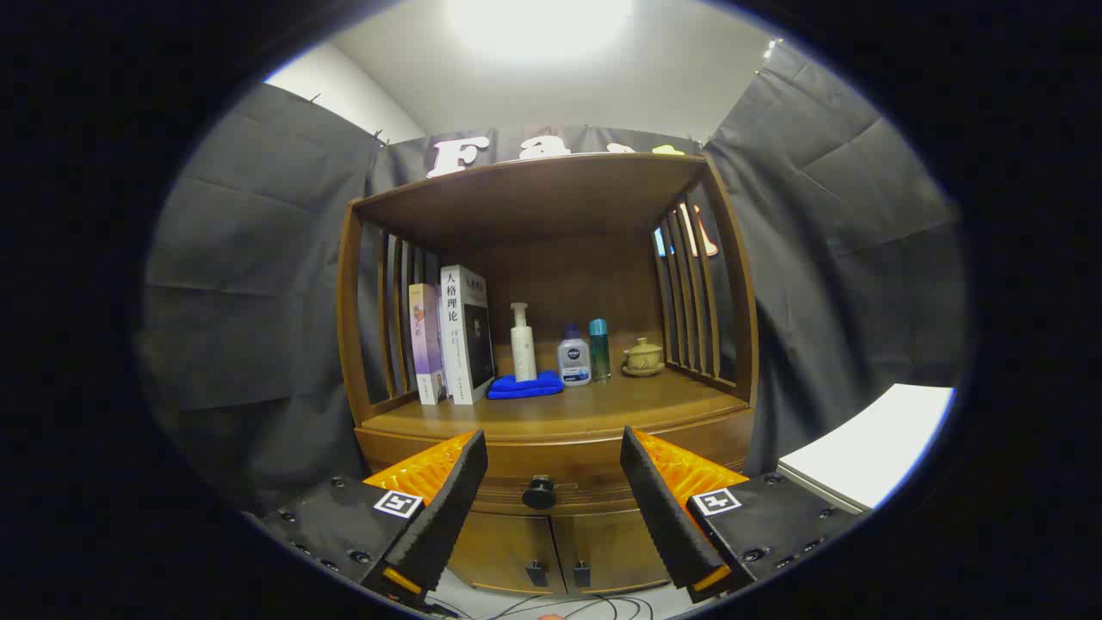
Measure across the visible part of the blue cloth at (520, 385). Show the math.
Physical size ≈ 12.6 cm
Edge pixels: (490, 389), (561, 381)
Apparent size = √((561 - 490)² + (389 - 381)²) = 71 px
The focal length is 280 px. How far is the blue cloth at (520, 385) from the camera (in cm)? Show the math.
Distance = focal length · physical size / apparent size = 280 · 12.6 / 71 = 49.7 cm
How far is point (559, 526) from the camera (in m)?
0.273
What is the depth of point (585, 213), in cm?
50.1
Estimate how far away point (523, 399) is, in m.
0.453
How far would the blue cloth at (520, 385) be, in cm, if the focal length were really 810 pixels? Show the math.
Distance = focal length · physical size / apparent size = 810 · 12.6 / 71 = 143.7 cm
